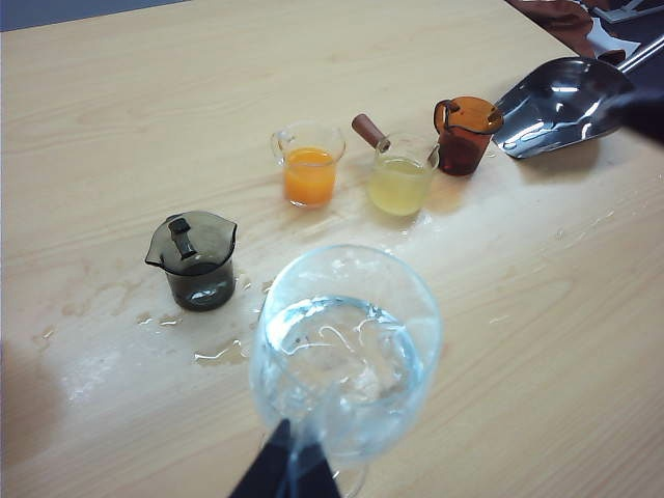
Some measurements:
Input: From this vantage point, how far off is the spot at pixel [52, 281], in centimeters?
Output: Around 37.9cm.
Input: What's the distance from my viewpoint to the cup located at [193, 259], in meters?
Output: Around 0.350m.
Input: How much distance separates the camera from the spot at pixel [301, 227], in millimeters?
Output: Around 441mm.
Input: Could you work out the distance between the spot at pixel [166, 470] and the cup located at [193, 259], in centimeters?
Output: Around 14.3cm.
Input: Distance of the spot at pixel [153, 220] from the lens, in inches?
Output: Around 16.8in.
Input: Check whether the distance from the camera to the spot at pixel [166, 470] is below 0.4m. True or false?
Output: True.
